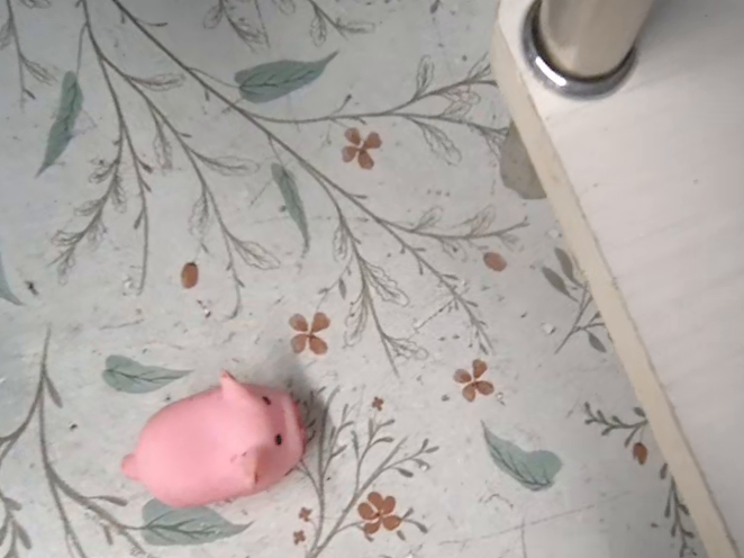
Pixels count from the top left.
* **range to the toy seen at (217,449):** 209 mm
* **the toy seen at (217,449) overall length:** 46 mm
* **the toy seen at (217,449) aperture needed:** 30 mm
